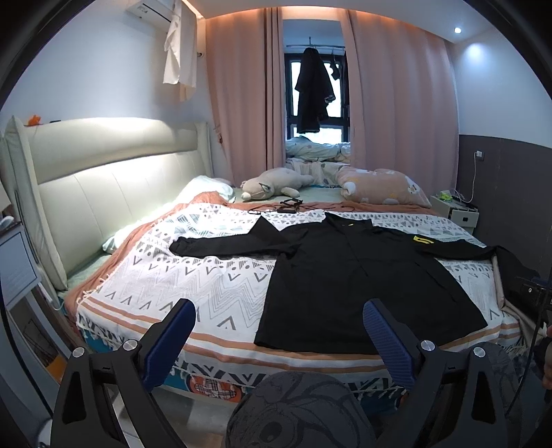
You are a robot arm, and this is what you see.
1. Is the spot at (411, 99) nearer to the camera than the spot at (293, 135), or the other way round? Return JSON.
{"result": "spot at (411, 99)"}
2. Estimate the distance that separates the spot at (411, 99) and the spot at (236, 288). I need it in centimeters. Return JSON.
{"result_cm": 217}
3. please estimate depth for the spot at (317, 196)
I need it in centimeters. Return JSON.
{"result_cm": 147}
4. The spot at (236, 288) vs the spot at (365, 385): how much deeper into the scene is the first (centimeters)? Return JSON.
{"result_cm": 20}
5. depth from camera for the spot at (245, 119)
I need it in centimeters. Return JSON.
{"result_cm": 169}
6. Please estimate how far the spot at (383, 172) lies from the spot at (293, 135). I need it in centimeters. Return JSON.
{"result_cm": 145}
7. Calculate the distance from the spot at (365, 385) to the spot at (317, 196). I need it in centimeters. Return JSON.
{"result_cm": 129}
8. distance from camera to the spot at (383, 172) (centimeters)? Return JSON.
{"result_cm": 134}
